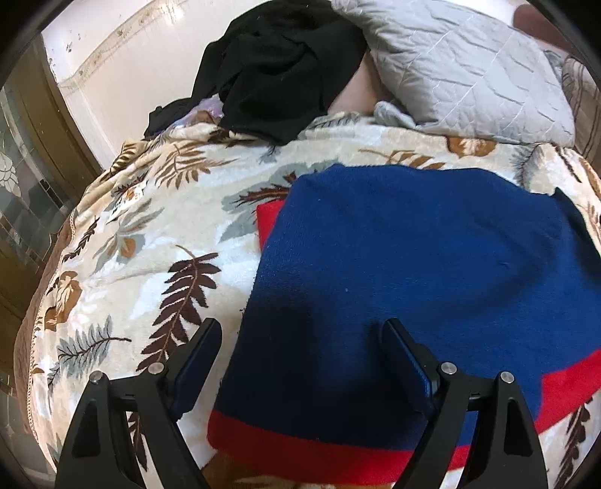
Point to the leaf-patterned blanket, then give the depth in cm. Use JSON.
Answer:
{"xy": [150, 241], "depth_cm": 25.5}

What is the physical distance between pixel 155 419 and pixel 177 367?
1.06 inches

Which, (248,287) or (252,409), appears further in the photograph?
(248,287)

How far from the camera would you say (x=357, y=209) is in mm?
170

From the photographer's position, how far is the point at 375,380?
0.10m

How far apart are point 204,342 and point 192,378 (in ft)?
0.07

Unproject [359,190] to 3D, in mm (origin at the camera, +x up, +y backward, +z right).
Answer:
(55, -178, 49)

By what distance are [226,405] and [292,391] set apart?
37 mm

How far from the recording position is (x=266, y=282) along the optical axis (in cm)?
14.2

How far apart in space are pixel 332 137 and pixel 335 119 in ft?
0.26

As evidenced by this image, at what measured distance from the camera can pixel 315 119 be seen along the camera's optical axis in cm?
36.3

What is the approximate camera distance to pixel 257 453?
0.283 feet

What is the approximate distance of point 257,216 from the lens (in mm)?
188

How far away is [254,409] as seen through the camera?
0.326 ft

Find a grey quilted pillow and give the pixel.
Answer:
[469,72]

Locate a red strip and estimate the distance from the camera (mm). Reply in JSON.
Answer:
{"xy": [268, 222], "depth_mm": 176}

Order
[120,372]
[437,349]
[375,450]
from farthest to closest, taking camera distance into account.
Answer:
[120,372], [437,349], [375,450]

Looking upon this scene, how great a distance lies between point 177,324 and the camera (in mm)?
174

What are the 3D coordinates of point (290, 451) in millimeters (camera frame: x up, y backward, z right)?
(-99, -88, -5)

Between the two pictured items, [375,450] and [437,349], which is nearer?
[375,450]
